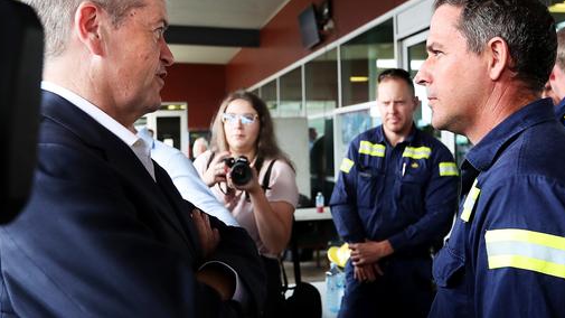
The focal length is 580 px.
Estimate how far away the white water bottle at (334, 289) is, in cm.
276.2
